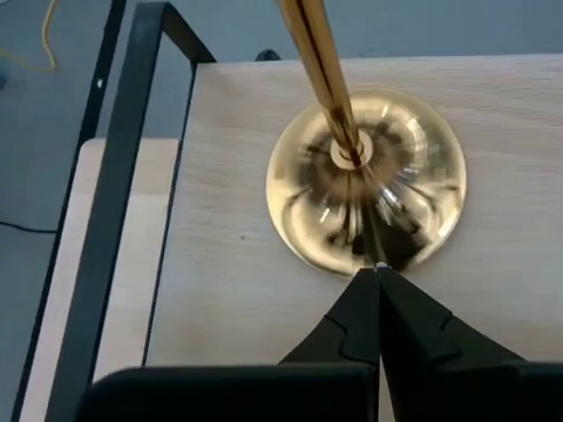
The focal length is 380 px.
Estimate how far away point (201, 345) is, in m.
0.13
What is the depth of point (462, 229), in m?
0.12
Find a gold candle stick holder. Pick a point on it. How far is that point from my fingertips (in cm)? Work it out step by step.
Where the fingertips would meet: at (371, 281), depth ≈ 11.0 cm
Gold candle stick holder: at (365, 183), depth ≈ 12.4 cm
Ahead = object depth - fingertip depth = 12.4 - 11.0 = 1.4 cm
Right of the fingertips ≈ -0.1 cm
Down from the fingertips ≈ -2.9 cm
Total distance = sqrt(ahead^2 + right^2 + down^2) = sqrt(1.4^2 + (-0.1)^2 + (-2.9)^2) = 3.2 cm
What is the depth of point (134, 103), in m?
0.12
